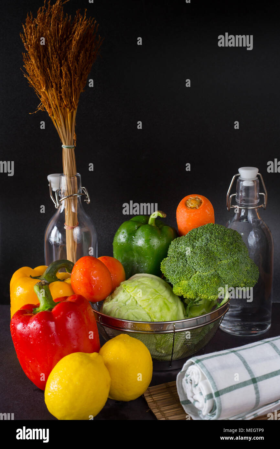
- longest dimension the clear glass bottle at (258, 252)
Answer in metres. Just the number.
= 0.246
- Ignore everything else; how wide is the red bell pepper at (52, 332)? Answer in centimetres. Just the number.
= 11.0
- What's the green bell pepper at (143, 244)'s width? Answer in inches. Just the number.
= 3.9
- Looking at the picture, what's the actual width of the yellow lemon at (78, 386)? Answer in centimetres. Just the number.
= 6.9
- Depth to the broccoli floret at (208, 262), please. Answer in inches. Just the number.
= 34.0
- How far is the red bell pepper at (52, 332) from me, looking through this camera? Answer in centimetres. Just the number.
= 78.3
